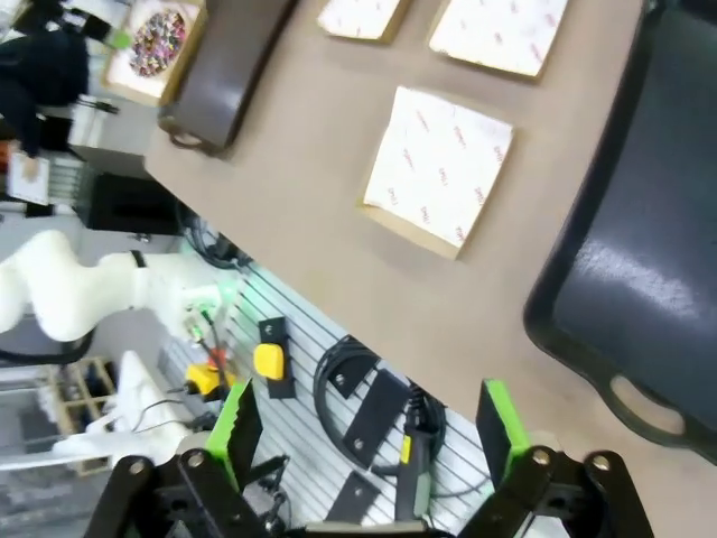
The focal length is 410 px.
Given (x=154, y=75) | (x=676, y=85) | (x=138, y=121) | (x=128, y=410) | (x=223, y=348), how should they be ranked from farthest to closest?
(x=138, y=121), (x=128, y=410), (x=223, y=348), (x=154, y=75), (x=676, y=85)

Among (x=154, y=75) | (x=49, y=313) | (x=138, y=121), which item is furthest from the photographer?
(x=138, y=121)

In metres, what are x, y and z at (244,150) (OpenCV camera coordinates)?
(-0.174, -0.194, 0.580)

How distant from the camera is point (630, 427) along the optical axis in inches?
10.30

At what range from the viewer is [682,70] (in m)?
0.25

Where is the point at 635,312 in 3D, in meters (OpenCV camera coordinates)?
(0.235, 0.028, 0.291)

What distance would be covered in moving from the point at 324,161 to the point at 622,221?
345 mm

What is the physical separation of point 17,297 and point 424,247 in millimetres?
672

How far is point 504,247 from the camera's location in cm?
36.6

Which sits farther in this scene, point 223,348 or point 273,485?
point 223,348

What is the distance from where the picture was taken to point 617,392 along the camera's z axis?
297 millimetres

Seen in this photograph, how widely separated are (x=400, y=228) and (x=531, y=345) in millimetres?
174

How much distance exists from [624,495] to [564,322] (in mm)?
286

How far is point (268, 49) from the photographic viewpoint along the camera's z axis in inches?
21.25

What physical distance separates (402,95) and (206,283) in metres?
0.57

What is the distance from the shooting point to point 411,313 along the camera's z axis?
16.59 inches

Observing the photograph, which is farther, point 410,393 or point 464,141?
point 410,393

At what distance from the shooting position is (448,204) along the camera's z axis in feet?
1.30

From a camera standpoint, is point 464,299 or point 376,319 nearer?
point 464,299

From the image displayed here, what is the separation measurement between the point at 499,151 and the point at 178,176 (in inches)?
22.75

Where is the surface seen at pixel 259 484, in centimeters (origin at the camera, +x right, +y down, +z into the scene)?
(-20.0, 40.9, 72.1)

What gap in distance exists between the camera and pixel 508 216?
36.3 cm

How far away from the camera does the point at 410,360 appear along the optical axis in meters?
0.42
